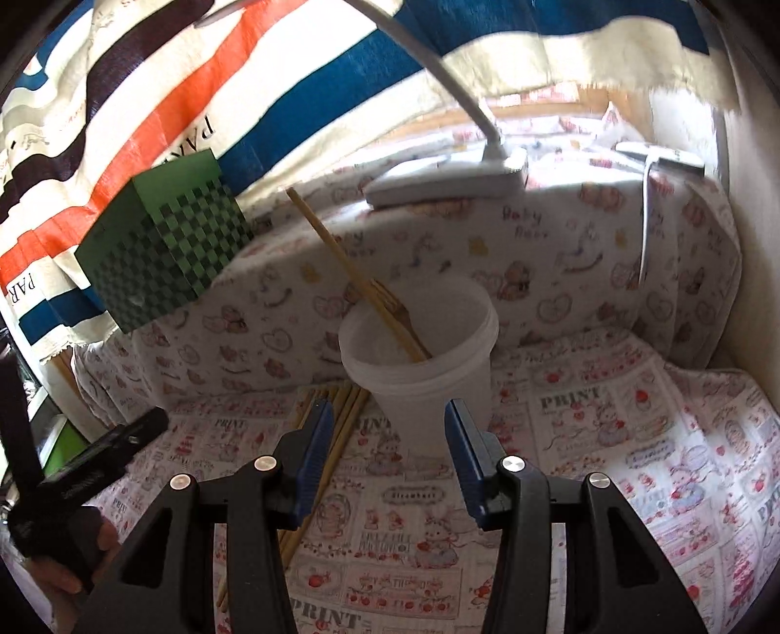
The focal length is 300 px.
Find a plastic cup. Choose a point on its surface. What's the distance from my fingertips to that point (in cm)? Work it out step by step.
Where the fingertips would meet: pixel (392, 411), depth ≈ 12.9 cm
Plastic cup: pixel (453, 313), depth ≈ 20.8 cm
Forward = object depth − fingertip depth = 20.8 − 12.9 = 7.9 cm
Right of the fingertips ≈ 4.3 cm
Down from the fingertips ≈ -4.7 cm
Total distance = √(forward² + right² + down²) = √(7.9² + 4.3² + (-4.7)²) = 10.1 cm
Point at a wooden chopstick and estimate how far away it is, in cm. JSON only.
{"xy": [402, 335], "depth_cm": 20.1}
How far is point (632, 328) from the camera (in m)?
0.236
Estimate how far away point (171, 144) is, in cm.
26.1
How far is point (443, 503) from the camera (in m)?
0.176
